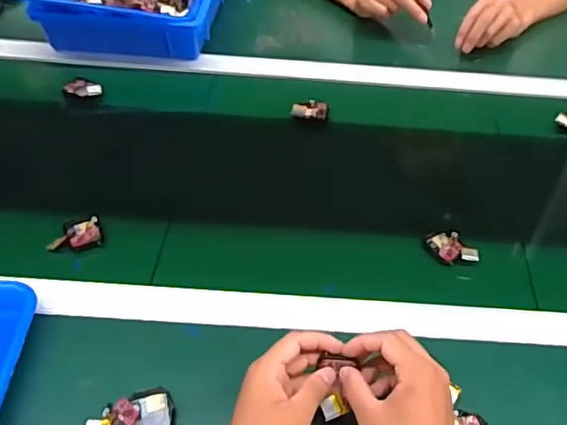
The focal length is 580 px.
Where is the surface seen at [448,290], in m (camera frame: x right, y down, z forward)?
(0.184, 0.087, 0.614)

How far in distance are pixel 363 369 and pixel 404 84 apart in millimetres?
478

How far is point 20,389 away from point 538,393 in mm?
473

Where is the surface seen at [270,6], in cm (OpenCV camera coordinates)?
(-1.4, -33.6, 100.4)

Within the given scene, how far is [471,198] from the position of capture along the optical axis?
1.28 meters

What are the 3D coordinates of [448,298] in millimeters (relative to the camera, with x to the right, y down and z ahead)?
(185, 95, 612)

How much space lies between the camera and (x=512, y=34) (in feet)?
2.85

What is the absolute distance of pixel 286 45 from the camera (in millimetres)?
920

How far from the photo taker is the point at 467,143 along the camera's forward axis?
48.48 inches

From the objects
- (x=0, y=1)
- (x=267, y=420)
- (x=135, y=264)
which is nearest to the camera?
(x=267, y=420)

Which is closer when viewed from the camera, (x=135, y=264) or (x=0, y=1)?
(x=135, y=264)

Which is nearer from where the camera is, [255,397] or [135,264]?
[255,397]

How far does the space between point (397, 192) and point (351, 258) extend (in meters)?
0.70

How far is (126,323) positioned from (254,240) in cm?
15.8

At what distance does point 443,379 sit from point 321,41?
693mm

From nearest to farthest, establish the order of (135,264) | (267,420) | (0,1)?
(267,420) → (135,264) → (0,1)

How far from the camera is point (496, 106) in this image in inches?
30.77

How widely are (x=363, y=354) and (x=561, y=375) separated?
8.44 inches

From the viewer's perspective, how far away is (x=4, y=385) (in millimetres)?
508

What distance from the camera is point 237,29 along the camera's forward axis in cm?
94.8

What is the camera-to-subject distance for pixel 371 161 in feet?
4.23

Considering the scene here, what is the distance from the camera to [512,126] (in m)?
0.77
